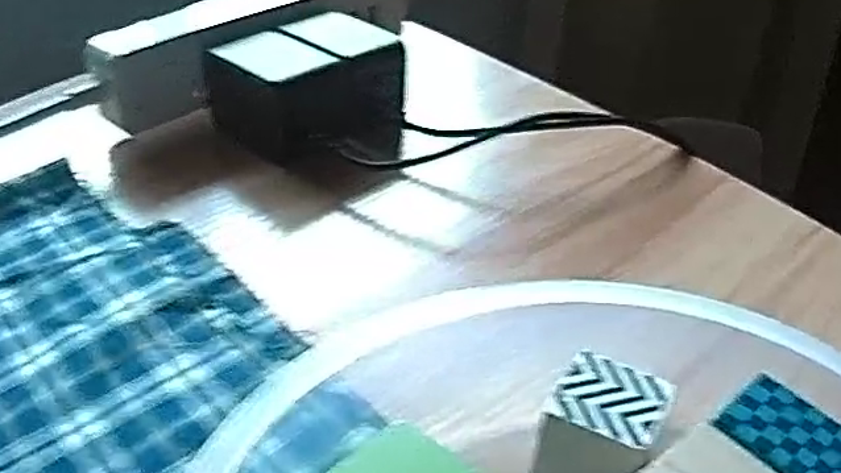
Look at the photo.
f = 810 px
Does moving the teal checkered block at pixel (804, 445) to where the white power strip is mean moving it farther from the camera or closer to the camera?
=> Farther.
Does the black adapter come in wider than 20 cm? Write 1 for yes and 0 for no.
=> 0
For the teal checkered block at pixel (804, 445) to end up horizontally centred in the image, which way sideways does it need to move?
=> Left.
